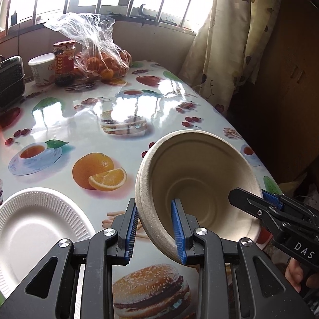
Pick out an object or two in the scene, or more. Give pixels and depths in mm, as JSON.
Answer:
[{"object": "white ribbed paper plate", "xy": [36, 235], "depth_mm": 123}, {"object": "fruit-print tablecloth", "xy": [95, 103], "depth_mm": 310}, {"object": "jar", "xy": [64, 62], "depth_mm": 284}]

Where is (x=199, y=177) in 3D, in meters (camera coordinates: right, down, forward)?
(0.047, 0.021, 0.171)

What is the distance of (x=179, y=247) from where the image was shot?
78 mm

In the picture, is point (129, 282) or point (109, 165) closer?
point (129, 282)

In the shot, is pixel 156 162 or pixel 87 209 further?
pixel 87 209

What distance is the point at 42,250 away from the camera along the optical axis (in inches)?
4.56

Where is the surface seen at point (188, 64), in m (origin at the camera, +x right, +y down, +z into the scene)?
(0.158, -0.511, 0.680)

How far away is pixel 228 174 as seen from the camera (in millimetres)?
162

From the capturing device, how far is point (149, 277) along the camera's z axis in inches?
5.41

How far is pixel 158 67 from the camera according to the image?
1.782ft

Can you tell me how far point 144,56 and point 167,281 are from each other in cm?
79.8

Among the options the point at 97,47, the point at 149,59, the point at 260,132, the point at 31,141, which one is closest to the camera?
the point at 31,141

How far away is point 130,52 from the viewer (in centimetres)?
55.6

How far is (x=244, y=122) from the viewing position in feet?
3.005

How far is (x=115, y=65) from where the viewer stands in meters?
0.380

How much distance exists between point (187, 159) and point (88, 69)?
413 mm

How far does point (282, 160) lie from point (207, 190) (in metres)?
0.921

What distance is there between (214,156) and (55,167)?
0.729 feet
